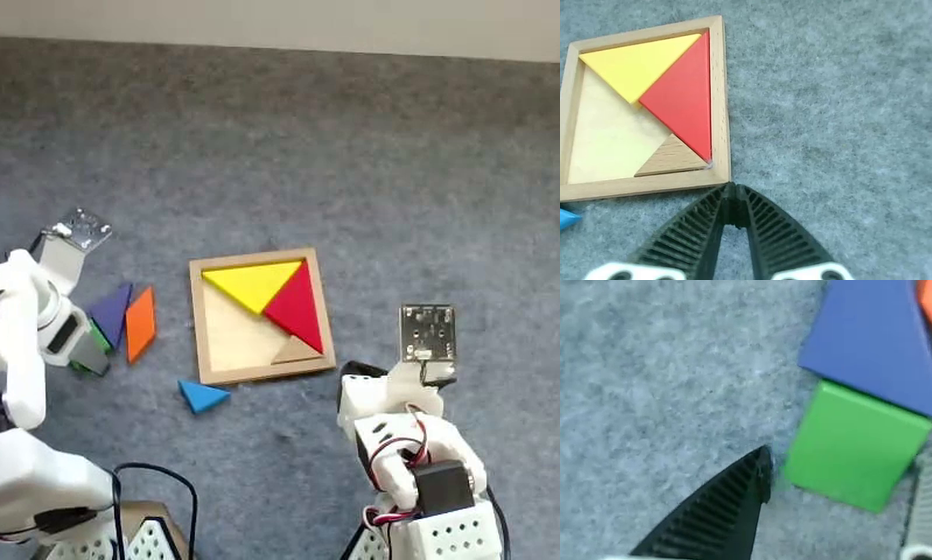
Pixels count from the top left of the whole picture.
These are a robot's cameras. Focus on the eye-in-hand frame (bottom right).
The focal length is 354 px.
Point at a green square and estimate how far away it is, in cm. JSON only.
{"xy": [853, 443], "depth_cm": 10.0}
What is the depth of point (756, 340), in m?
0.099
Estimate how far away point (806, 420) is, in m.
0.099
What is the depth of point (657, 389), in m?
0.106
